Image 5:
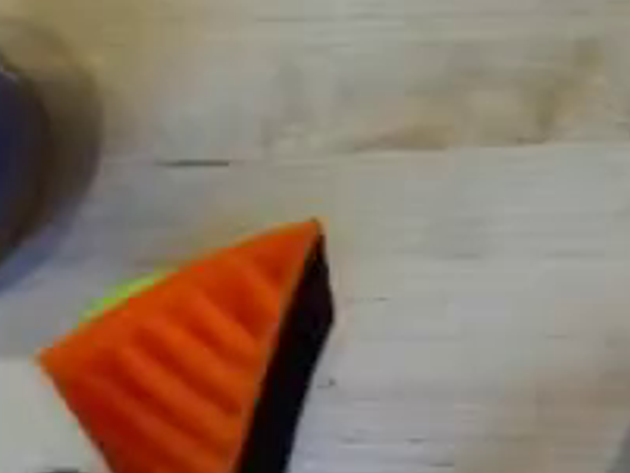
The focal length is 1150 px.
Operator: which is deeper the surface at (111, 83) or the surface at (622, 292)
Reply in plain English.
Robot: Comparing how far the surface at (111, 83) and the surface at (622, 292) are from the camera, the farther is the surface at (111, 83).
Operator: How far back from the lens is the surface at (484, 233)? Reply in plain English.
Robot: The z-distance from the camera to the surface at (484, 233) is 44.3cm.
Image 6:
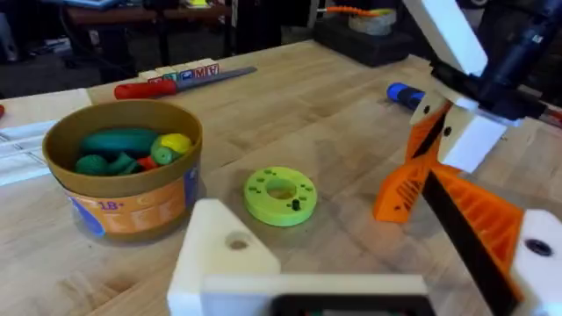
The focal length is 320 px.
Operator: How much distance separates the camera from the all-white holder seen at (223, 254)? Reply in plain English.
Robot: The distance from the camera to the all-white holder seen at (223, 254) is 11.2cm.
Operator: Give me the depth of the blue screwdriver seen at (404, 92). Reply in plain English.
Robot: The range from the camera to the blue screwdriver seen at (404, 92) is 63.1cm.
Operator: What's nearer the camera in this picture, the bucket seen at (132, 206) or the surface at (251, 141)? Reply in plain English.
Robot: In this photo, of the bucket seen at (132, 206) and the surface at (251, 141), the one closer to the camera is the bucket seen at (132, 206).
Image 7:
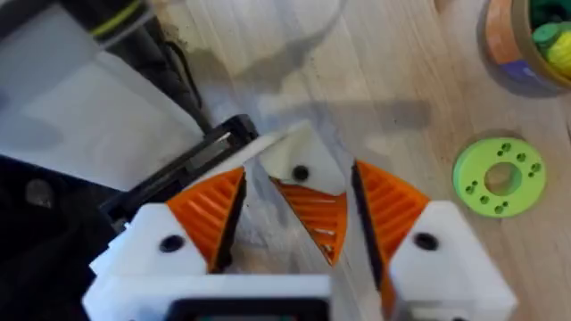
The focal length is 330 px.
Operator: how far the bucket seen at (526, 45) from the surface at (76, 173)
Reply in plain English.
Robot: distance from the bucket seen at (526, 45) to the surface at (76, 173) is roughly 31.8cm
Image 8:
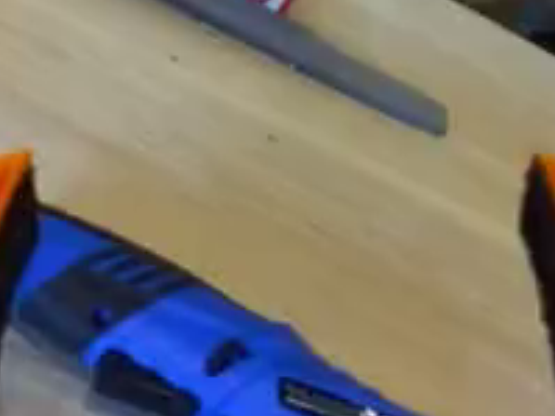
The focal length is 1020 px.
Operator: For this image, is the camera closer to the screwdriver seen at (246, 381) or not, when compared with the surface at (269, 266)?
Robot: Yes.
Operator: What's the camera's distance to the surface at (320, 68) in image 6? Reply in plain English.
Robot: The surface at (320, 68) in image 6 has a depth from the camera of 76.2cm.
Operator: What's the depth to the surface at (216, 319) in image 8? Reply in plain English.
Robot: The surface at (216, 319) in image 8 lies at roughly 34.0cm from the camera.
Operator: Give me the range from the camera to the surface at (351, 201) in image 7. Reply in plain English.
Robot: The depth of the surface at (351, 201) in image 7 is 38.7cm.
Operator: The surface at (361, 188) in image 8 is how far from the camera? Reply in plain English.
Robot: The distance between the lens and the surface at (361, 188) in image 8 is 44.4cm.
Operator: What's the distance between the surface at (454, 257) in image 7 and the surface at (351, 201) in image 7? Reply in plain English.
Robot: The surface at (454, 257) in image 7 and the surface at (351, 201) in image 7 sit about 28.4cm from each other.
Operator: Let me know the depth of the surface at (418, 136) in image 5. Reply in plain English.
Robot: Looking through the camera, the surface at (418, 136) in image 5 is about 46.6cm away.
